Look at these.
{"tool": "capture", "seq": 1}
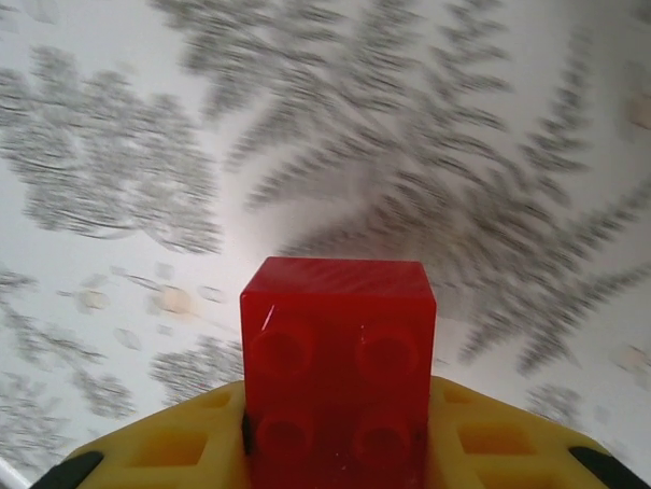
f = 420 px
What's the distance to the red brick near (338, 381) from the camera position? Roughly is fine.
8 cm
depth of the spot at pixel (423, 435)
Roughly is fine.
7 cm
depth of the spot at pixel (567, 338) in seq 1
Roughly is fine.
13 cm
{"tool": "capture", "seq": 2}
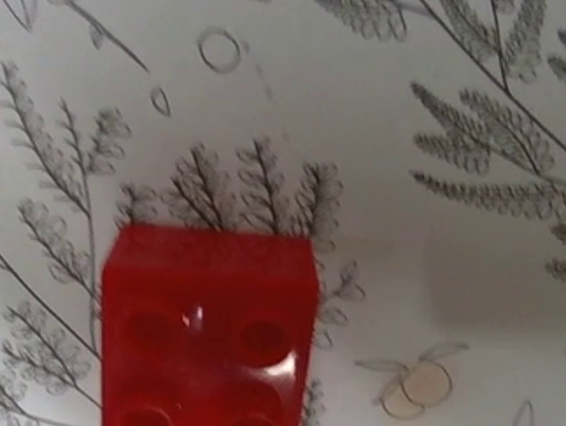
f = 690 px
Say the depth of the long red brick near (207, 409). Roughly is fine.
10 cm
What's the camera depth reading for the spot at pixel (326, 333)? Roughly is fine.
12 cm
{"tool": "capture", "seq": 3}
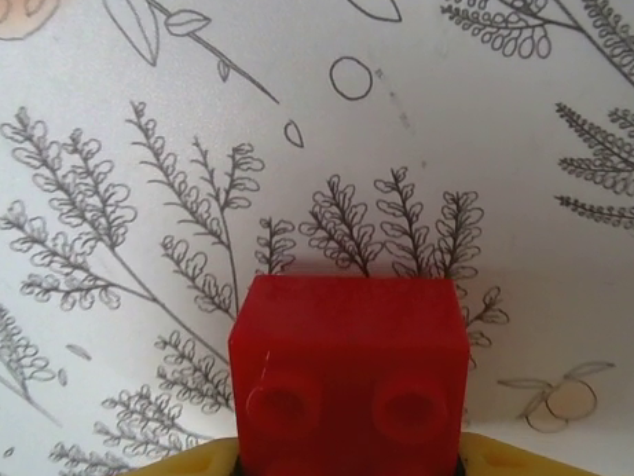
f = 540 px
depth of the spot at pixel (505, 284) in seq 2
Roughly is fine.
12 cm
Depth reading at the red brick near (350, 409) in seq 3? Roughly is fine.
7 cm
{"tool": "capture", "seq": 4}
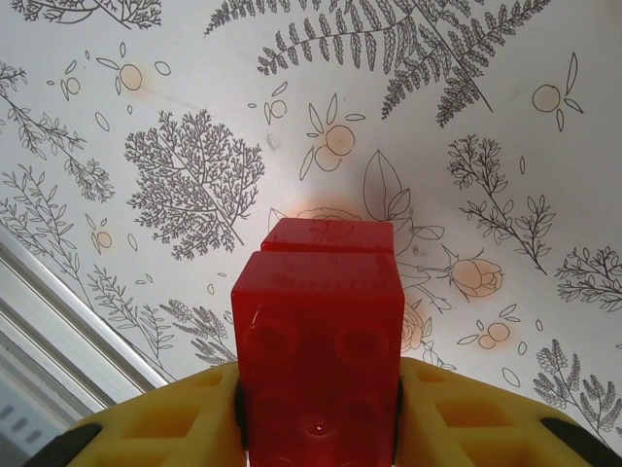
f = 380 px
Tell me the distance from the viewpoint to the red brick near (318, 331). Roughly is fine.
7 cm
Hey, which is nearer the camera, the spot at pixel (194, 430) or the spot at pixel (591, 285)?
the spot at pixel (194, 430)
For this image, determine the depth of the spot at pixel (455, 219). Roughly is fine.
14 cm
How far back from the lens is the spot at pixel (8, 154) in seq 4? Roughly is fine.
16 cm
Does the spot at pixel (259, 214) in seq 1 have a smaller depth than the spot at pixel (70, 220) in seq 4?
yes
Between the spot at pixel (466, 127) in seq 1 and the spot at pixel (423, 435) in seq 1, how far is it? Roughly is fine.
8 cm
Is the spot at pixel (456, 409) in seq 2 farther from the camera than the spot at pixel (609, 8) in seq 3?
yes
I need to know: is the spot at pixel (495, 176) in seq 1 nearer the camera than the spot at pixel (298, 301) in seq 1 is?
no
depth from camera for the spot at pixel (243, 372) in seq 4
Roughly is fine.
8 cm
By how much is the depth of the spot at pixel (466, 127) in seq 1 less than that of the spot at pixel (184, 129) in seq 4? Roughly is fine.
3 cm
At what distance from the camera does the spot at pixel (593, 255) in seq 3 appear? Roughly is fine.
8 cm
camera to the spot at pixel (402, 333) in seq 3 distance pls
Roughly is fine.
7 cm
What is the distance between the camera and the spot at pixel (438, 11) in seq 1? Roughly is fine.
10 cm
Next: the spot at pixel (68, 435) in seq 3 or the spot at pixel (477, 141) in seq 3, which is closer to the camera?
the spot at pixel (477, 141) in seq 3
